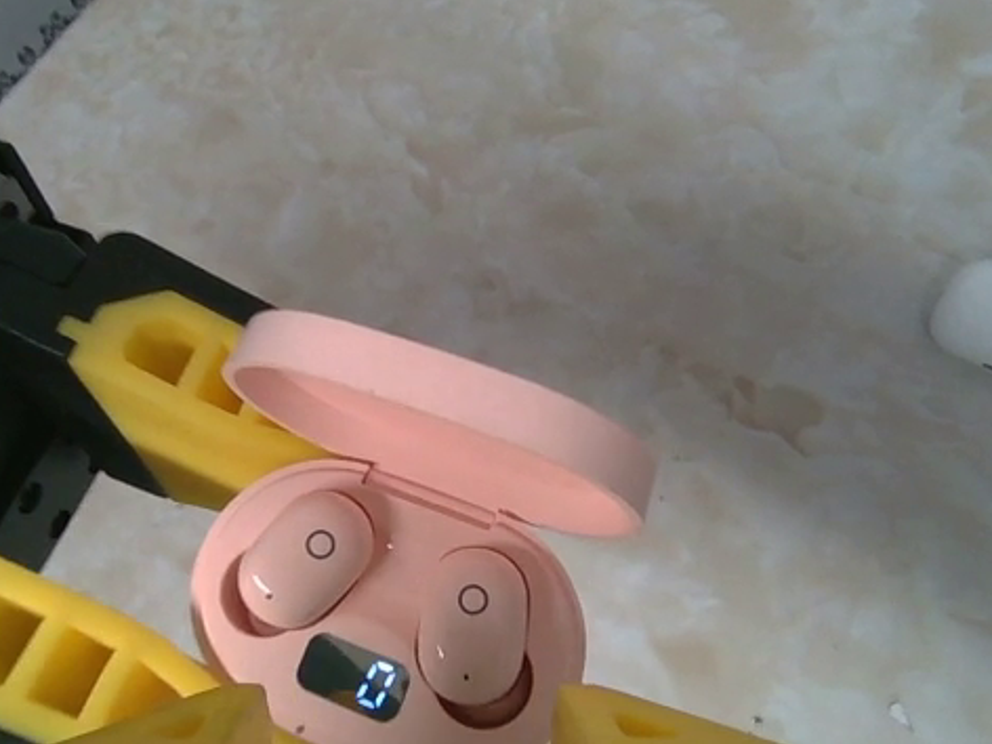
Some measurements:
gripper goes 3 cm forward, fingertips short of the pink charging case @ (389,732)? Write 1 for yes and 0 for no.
0
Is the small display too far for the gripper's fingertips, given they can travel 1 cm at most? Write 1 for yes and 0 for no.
1
